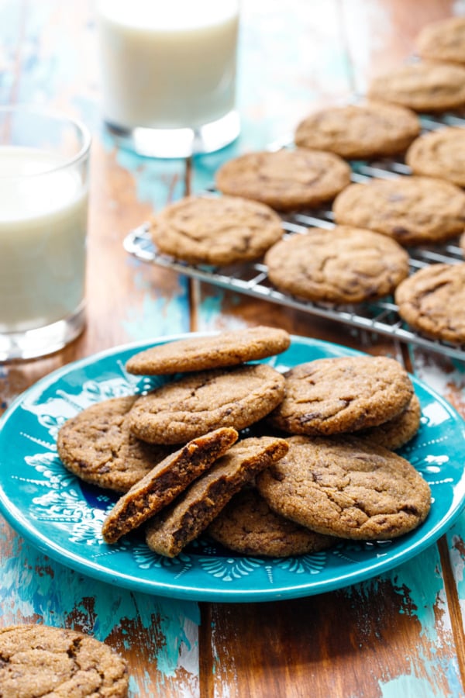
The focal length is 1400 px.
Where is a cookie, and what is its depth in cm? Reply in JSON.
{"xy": [346, 488], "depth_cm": 63.3}
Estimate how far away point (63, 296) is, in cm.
79.9
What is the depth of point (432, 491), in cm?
65.5
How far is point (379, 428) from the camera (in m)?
0.69
